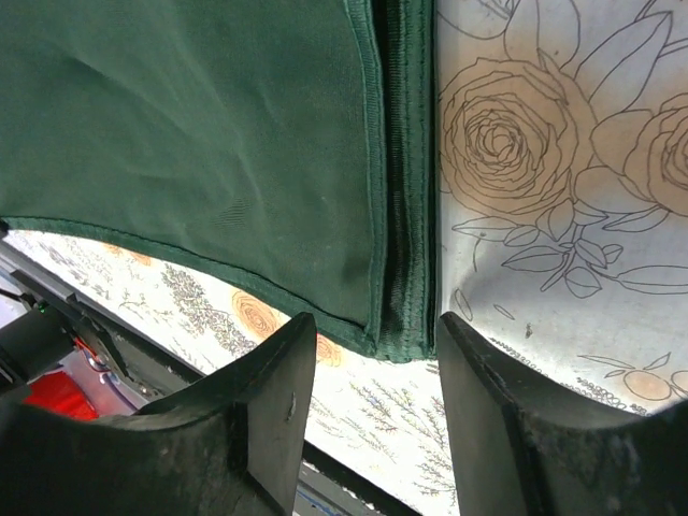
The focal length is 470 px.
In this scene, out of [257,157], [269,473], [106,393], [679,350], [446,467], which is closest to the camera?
[269,473]

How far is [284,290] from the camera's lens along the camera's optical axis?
201 mm

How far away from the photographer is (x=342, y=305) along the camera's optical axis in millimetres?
180

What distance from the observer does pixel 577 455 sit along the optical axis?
44 mm

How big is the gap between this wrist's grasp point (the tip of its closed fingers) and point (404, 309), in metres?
0.015

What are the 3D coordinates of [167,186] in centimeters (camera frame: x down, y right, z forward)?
(-3.2, -7.8, 21.2)

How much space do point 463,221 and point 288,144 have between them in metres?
0.063

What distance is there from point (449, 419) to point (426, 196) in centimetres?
6.1

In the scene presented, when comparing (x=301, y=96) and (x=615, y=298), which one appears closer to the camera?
(x=615, y=298)

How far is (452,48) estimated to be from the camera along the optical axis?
104 millimetres

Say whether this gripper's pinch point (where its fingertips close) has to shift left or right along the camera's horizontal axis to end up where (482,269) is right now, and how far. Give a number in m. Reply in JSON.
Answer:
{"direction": "right", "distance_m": 0.030}

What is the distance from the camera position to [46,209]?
248 mm

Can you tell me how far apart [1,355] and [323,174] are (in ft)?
1.632

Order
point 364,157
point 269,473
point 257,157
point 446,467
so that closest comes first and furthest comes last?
point 269,473 < point 364,157 < point 257,157 < point 446,467

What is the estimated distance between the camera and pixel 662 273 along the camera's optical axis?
10.1cm

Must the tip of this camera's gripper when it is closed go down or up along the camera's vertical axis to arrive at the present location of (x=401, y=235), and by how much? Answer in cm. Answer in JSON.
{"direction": "up", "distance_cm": 2.7}

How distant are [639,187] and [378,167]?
6.6 centimetres

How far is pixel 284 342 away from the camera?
4.47 inches

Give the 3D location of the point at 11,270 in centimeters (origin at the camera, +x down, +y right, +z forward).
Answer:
(1.5, -39.0, 57.2)

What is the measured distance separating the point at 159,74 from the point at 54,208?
117 mm

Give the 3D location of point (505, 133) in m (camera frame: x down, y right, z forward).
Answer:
(-0.029, 0.038, 0.107)

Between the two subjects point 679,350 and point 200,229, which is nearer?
point 679,350

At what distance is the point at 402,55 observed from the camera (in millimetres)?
110

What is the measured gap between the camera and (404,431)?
0.722 feet

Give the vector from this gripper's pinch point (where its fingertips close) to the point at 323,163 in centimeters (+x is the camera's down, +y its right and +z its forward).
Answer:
(-5.0, -1.7, 0.0)

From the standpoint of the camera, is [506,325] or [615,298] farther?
[506,325]

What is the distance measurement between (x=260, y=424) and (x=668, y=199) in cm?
9.2
